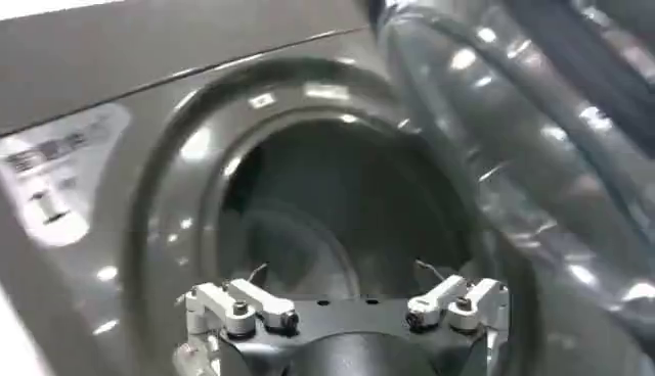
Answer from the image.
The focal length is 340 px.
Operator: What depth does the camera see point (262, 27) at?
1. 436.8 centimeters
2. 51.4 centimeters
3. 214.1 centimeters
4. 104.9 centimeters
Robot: 2. 51.4 centimeters
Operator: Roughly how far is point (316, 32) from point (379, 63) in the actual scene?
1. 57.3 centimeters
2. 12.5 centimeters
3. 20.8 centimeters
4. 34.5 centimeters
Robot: 2. 12.5 centimeters
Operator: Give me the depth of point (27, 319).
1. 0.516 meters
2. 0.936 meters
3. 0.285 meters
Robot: 3. 0.285 meters
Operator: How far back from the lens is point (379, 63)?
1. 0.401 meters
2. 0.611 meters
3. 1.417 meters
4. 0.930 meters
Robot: 2. 0.611 meters
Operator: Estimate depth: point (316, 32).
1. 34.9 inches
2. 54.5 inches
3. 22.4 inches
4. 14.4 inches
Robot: 3. 22.4 inches
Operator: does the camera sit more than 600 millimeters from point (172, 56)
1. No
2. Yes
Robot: 1. No
